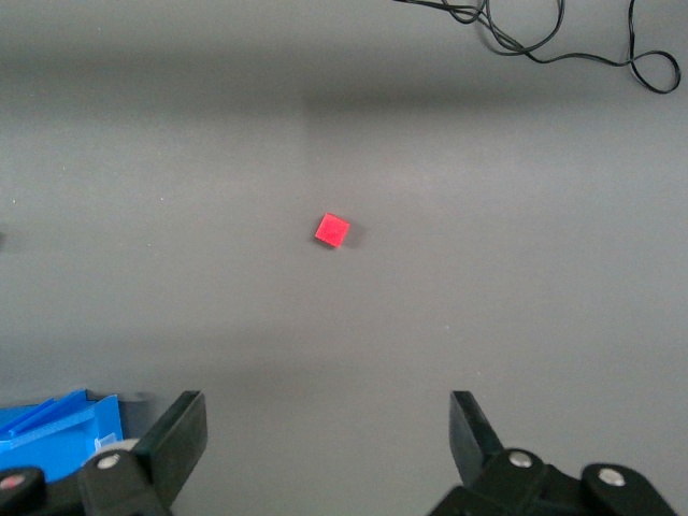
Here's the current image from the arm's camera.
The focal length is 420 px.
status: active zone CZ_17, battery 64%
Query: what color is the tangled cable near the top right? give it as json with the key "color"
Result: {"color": "black"}
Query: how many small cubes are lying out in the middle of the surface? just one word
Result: one
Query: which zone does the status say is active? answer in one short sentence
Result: the active zone is CZ_17.
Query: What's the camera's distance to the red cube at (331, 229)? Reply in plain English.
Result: Looking through the camera, the red cube at (331, 229) is about 58.5 centimetres away.
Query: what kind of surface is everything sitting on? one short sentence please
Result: it's a plain, smooth grey surface.
